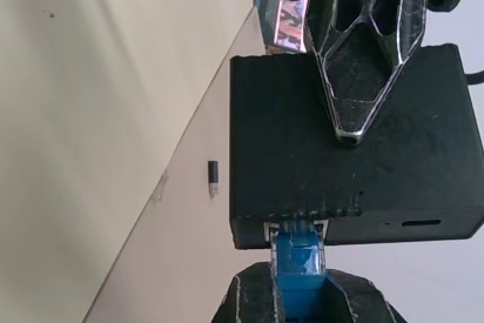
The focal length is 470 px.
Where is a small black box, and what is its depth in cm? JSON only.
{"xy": [415, 180], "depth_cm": 10.9}
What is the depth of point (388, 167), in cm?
11.0
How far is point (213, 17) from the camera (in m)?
0.507
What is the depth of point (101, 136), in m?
0.304
